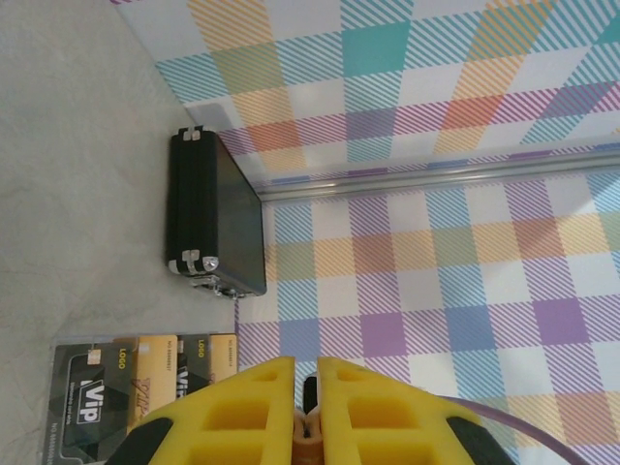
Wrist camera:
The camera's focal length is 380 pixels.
Of the two, the surface at x=347, y=402 and the surface at x=370, y=30, the one nearest the camera is the surface at x=347, y=402.
Of the surface at x=170, y=256 and the surface at x=61, y=270, the shallower in depth is the surface at x=61, y=270.
In the real scene, the surface at x=347, y=402 and the surface at x=170, y=256 are separated by 45.1cm, point to point.
The surface at x=195, y=210 lies at a distance from the surface at x=170, y=58 of about 20.7cm.
